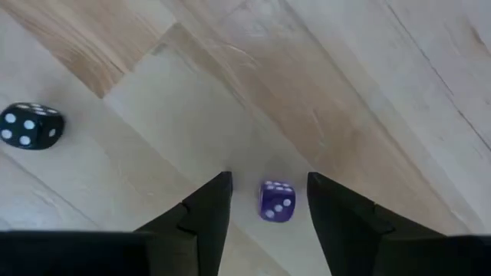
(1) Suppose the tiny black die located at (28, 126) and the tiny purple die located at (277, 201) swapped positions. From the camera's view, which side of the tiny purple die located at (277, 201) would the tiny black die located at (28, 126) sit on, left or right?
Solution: Right
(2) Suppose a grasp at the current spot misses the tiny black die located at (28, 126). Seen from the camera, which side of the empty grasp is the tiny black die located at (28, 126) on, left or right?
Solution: Left
